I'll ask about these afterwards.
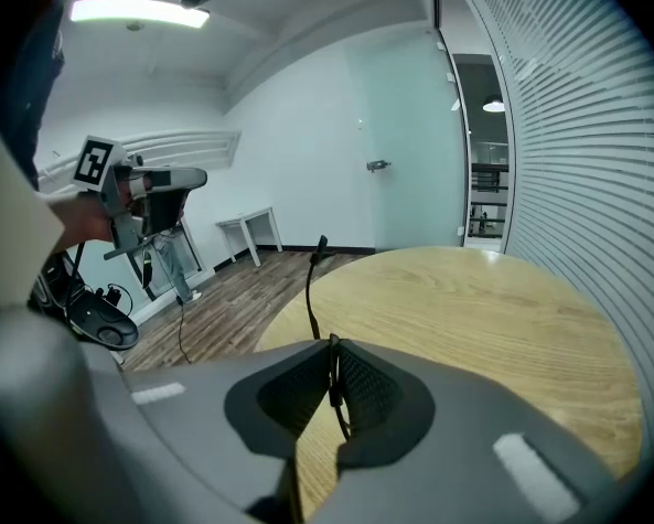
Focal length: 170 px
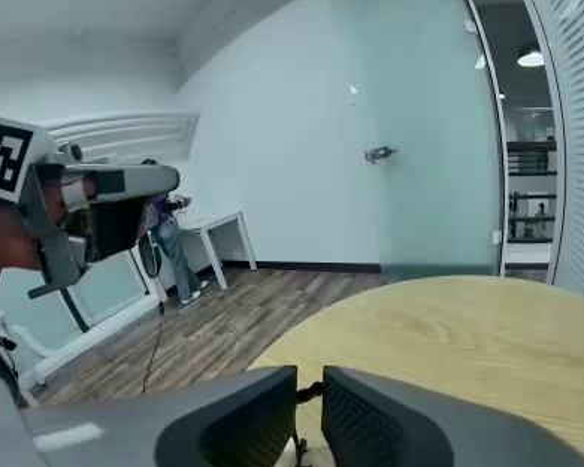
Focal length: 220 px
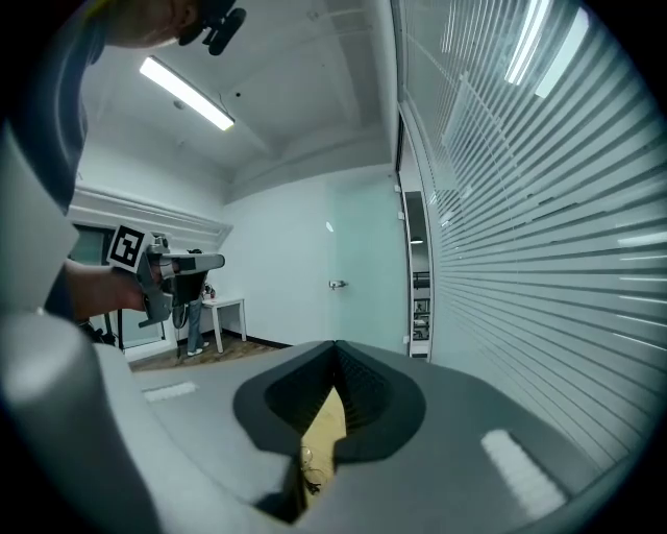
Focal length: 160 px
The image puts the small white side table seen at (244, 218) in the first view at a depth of 2.02 m.
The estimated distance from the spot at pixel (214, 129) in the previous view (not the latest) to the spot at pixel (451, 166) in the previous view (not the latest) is 2.32 m.
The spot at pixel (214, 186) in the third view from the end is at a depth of 2.27 m.
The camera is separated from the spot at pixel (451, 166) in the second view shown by 1.24 m.
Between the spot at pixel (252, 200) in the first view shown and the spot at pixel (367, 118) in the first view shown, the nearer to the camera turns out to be the spot at pixel (367, 118) in the first view shown.
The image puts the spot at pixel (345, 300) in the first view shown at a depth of 0.28 m.
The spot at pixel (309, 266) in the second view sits 2.25 m from the camera.
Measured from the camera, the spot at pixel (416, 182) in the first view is 1.29 m away.
